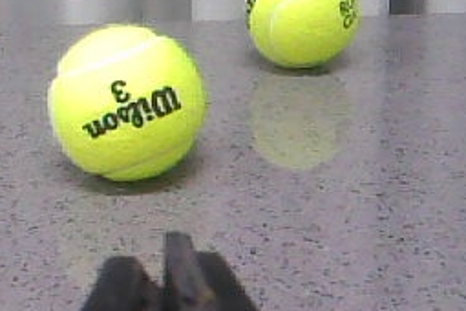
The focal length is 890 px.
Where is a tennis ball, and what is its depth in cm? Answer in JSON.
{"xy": [127, 96], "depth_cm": 36.5}
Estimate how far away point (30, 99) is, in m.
0.508
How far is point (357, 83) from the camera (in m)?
0.518
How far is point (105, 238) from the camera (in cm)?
34.8
